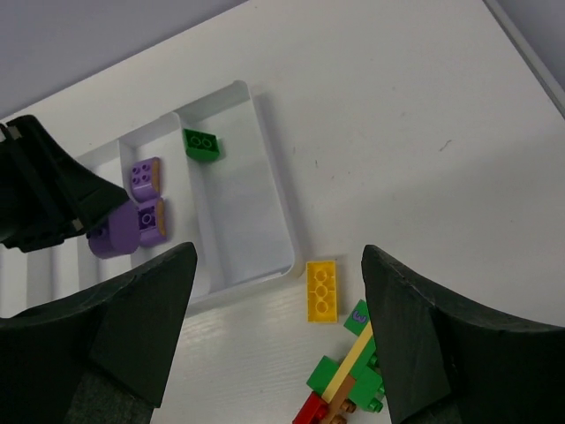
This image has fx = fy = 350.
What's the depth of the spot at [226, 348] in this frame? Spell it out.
forty centimetres

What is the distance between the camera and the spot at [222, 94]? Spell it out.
forty-seven centimetres

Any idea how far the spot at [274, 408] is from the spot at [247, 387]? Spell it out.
four centimetres

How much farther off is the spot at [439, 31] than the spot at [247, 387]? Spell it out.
seven centimetres

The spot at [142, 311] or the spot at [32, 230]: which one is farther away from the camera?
the spot at [32, 230]

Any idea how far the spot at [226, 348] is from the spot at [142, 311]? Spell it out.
thirty-three centimetres

